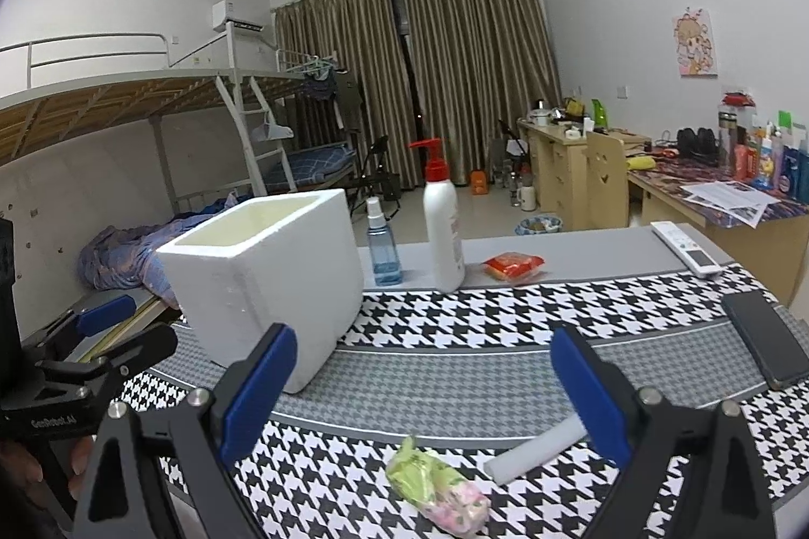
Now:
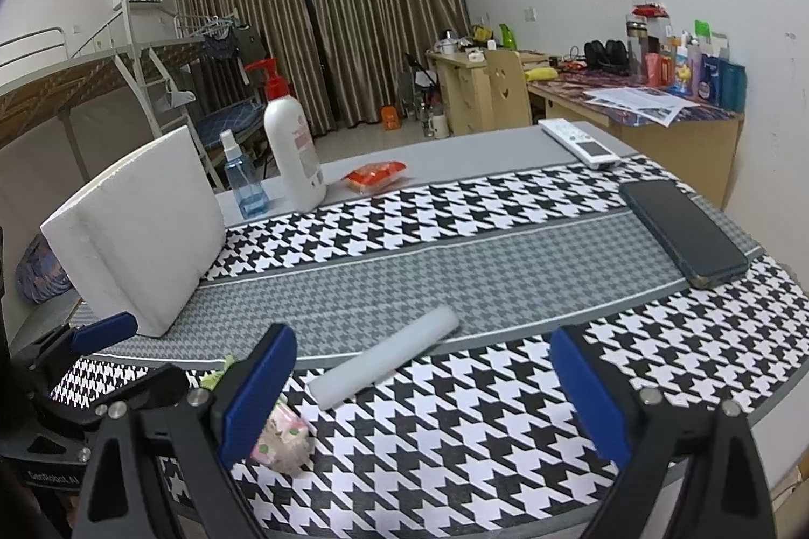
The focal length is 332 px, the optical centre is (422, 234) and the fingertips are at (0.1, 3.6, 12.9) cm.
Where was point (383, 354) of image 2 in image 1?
[551, 441]
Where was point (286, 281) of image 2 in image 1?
[442, 363]
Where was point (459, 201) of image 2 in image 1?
[593, 303]
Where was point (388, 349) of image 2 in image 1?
[554, 437]
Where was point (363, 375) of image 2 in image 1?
[534, 457]
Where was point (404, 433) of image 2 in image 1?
[567, 503]
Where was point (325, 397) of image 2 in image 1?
[502, 475]
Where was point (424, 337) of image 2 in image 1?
[583, 427]
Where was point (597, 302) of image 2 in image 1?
[704, 401]
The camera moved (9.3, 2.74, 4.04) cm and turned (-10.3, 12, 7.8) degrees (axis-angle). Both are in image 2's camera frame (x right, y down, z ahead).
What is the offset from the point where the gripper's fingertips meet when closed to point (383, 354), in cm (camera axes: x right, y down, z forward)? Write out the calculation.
In image 1: (551, 441)
Lens distortion: too large to triangulate
Depth ≈ 19.7 cm
Right of the camera ≈ -2.5 cm
Down from the camera ≈ 7.5 cm
From the fingertips = (right, down, depth) - fingertips = (-2.5, 7.5, 19.7) - (0.1, 3.6, 12.9) = (-2.6, 3.9, 6.8) cm
Would closing now pinch that exact spot? no
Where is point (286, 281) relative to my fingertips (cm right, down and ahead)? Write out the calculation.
In image 1: (442, 363)
Lens distortion: too large to triangulate
Depth ≈ 29.1 cm
Right of the camera ≈ -12.8 cm
Down from the camera ≈ 4.4 cm
From the fingertips = (right, down, depth) - fingertips = (-12.8, 4.4, 29.1) - (0.1, 3.6, 12.9) = (-12.9, 0.8, 16.2) cm
Would closing now pinch that exact spot? no
